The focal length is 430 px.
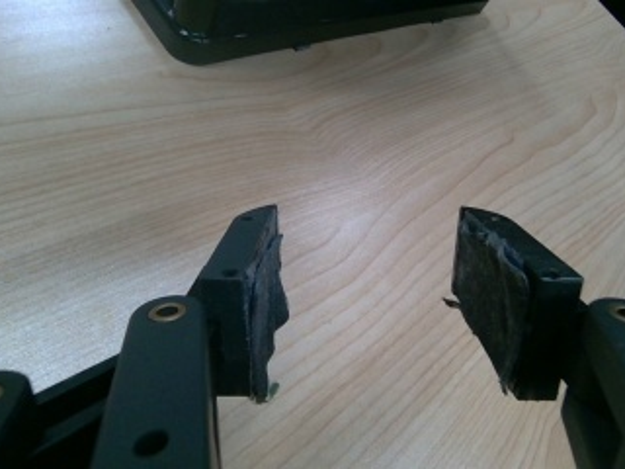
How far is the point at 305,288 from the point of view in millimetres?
162

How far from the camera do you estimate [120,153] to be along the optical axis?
0.158m

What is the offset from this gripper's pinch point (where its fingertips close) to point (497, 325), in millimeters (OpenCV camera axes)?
(23, 16, -28)

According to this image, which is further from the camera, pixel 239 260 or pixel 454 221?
pixel 454 221

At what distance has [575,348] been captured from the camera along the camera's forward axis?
0.073 meters

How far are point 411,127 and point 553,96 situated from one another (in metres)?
0.161

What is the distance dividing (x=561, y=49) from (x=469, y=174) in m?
0.226

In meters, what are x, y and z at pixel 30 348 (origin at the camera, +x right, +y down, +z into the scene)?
(-0.079, 0.032, 0.120)

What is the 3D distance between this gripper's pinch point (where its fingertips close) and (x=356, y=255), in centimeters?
6.7

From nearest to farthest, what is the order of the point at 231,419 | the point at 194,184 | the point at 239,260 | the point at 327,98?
the point at 239,260
the point at 231,419
the point at 194,184
the point at 327,98

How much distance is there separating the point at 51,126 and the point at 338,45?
0.506ft

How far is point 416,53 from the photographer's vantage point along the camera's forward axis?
26.8cm

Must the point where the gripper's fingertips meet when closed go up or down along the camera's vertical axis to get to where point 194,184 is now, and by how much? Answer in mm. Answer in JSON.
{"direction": "up", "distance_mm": 21}

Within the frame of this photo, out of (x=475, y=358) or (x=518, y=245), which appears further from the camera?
(x=475, y=358)

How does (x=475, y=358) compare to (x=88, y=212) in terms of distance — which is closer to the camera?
(x=88, y=212)

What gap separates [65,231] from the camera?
0.454ft

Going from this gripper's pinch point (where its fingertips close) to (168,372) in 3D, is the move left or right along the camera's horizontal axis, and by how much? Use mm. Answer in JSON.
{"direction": "left", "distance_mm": 33}

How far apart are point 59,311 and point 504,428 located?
166 mm

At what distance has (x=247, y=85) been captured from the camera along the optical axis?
198mm

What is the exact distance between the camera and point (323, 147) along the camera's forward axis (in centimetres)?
19.8

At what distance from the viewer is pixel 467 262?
0.097m

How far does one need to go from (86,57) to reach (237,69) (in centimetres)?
6.2

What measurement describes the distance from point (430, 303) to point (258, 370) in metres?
0.116

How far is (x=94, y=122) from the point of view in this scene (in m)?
0.160

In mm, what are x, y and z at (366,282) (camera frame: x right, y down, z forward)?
(22, 20, 173)

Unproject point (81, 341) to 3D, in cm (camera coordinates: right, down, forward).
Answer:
(-6.8, 3.1, 12.6)

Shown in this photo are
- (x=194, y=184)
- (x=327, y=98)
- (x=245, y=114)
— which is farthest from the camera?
(x=327, y=98)
